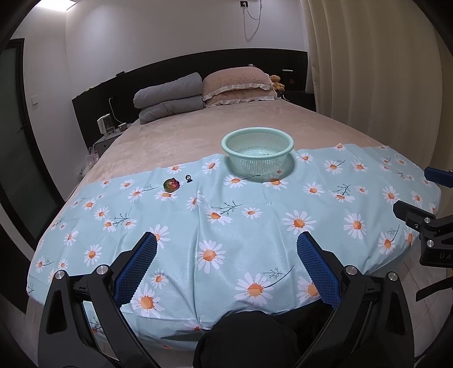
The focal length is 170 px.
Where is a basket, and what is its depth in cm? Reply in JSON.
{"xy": [258, 151], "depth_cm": 58.0}
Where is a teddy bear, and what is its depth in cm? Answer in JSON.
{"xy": [280, 88], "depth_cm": 161.6}
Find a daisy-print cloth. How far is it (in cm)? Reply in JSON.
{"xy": [227, 231], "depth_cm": 32.2}
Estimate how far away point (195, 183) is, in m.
0.470
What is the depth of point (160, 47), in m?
1.382
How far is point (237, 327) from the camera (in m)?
0.173
